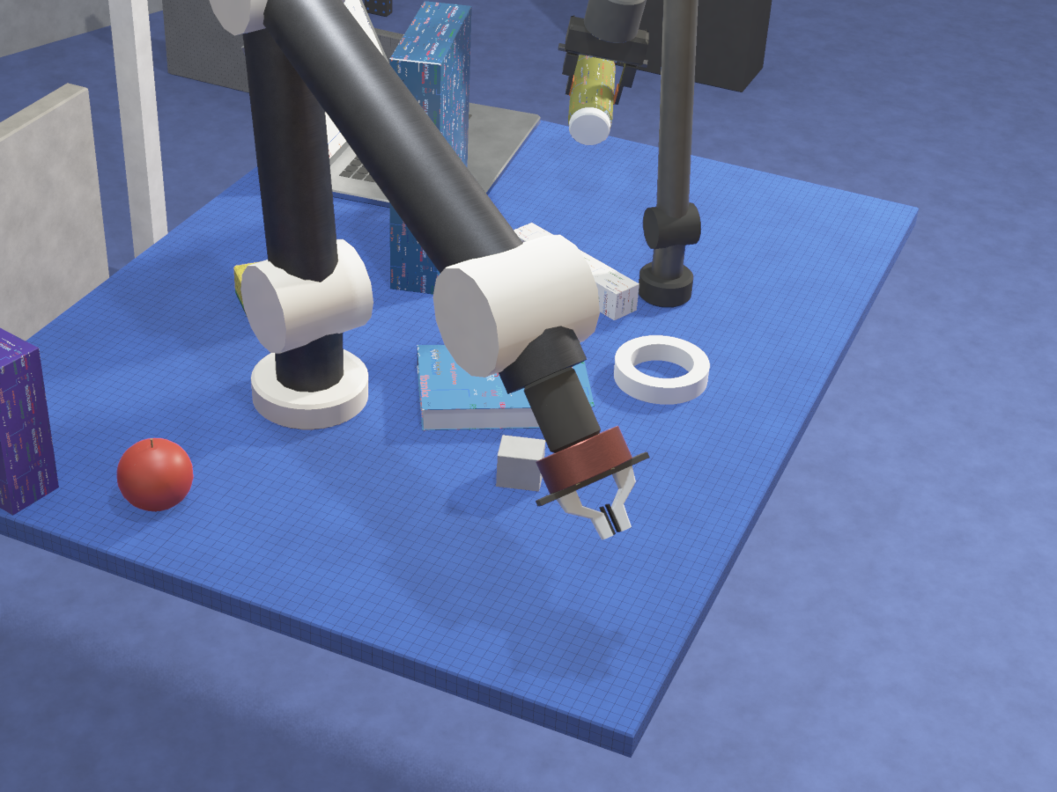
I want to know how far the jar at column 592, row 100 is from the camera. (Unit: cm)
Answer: 226 cm.
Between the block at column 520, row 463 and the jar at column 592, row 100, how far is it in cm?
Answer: 67 cm.
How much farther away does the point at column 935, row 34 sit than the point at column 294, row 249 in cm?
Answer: 358 cm.
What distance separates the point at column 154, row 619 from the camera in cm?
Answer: 296 cm.
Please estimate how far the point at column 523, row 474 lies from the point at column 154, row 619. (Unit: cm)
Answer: 136 cm.
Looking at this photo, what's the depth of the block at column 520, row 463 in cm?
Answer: 180 cm.
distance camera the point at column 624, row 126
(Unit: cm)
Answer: 471 cm.
